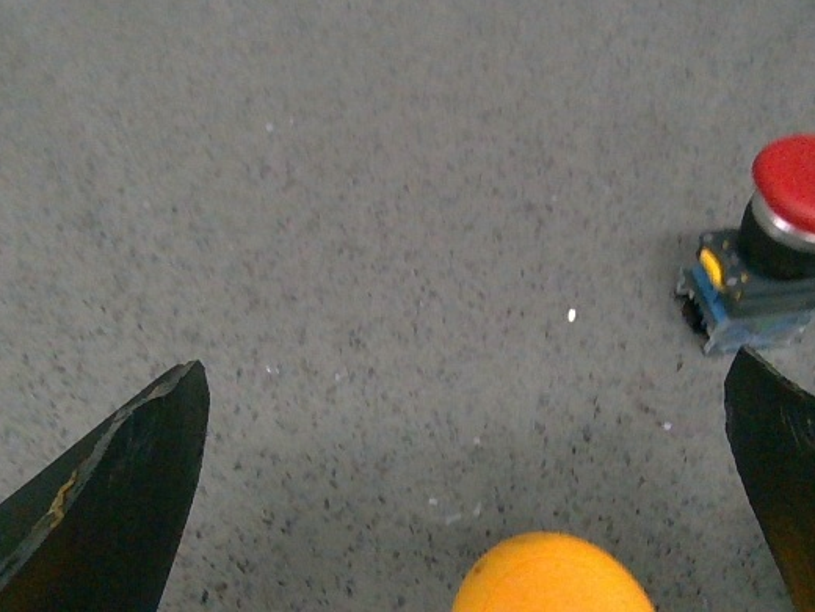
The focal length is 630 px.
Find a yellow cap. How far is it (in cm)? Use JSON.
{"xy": [532, 571], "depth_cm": 11.0}
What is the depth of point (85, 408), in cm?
21.0
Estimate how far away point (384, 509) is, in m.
0.19
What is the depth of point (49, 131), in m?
0.31
